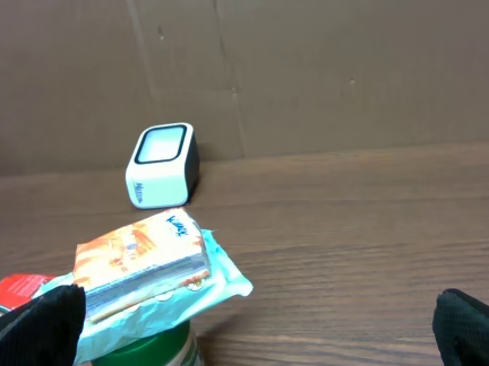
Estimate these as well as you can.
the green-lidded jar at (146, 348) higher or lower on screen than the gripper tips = lower
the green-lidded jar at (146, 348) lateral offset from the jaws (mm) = 67 left
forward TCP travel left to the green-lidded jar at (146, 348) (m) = 0.078
